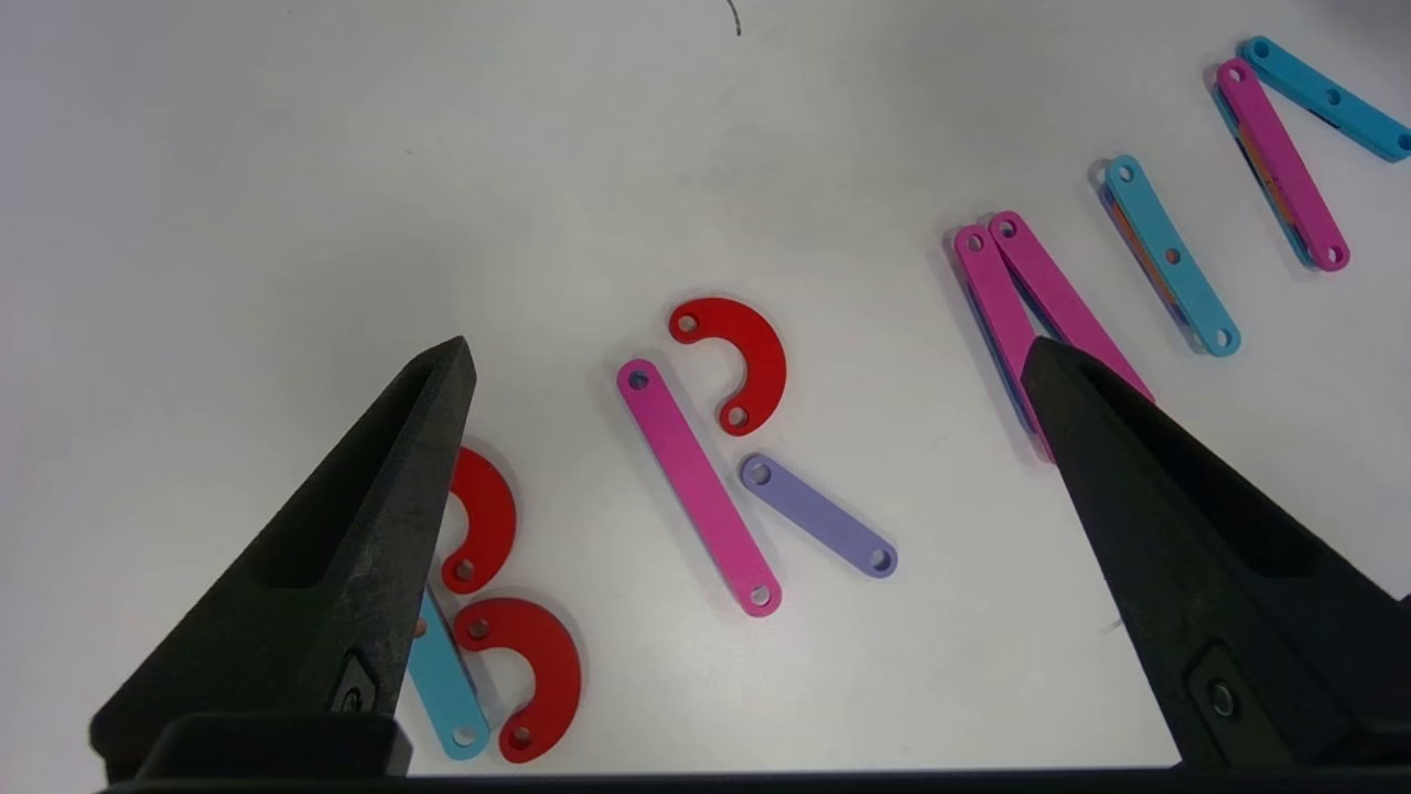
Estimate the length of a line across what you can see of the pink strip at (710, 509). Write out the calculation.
Real size ≈ 13.2 cm
Edge pixels: (627, 362), (770, 614)
Size in pixels = √((770 - 627)² + (614 - 362)²) = 290 px
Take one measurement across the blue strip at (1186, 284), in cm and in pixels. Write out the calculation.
Real size ≈ 11.8 cm
Edge pixels: (1112, 159), (1228, 354)
Size in pixels = √((1228 - 1112)² + (354 - 159)²) = 227 px
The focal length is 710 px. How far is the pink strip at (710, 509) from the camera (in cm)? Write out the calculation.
Depth = focal length × real size / size in pixels = 710 × 13.2 / 290 = 32.3 cm
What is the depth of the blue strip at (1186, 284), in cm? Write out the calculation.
Depth = focal length × real size / size in pixels = 710 × 11.8 / 227 = 36.9 cm
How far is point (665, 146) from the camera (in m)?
0.356
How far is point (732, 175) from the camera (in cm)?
35.9
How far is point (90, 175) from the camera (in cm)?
32.3
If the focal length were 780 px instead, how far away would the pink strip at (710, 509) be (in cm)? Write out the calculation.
Depth = focal length × real size / size in pixels = 780 × 13.2 / 290 = 35.5 cm
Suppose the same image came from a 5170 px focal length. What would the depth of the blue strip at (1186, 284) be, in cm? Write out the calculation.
Depth = focal length × real size / size in pixels = 5170 × 11.8 / 227 = 268.7 cm
